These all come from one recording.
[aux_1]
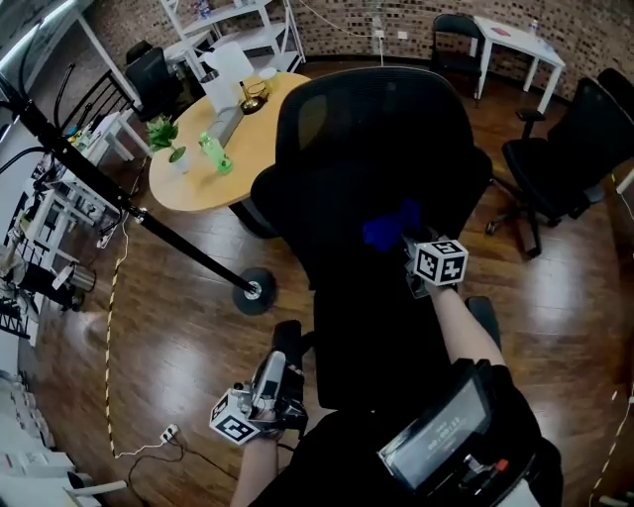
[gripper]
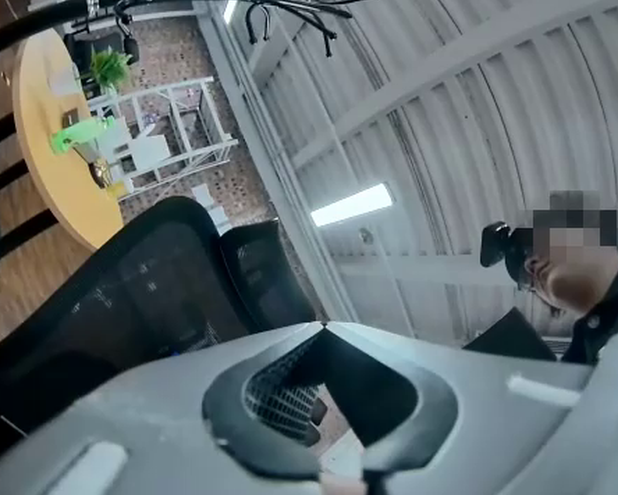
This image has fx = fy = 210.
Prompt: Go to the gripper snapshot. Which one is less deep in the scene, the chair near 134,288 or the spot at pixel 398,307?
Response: chair near 134,288

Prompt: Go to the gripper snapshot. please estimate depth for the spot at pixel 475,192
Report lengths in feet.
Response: 4.7

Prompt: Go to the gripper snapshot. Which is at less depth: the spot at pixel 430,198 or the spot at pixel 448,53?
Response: spot at pixel 448,53

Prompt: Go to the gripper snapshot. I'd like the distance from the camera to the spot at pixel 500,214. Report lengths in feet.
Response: 4.4

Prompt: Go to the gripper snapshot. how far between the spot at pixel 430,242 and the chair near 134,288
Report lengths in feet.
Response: 7.6

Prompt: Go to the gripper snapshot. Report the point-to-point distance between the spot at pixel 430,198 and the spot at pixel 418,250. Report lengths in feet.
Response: 2.2

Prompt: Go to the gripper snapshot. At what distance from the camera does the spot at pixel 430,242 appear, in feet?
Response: 6.6

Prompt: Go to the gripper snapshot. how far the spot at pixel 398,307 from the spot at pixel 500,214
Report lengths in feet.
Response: 5.8

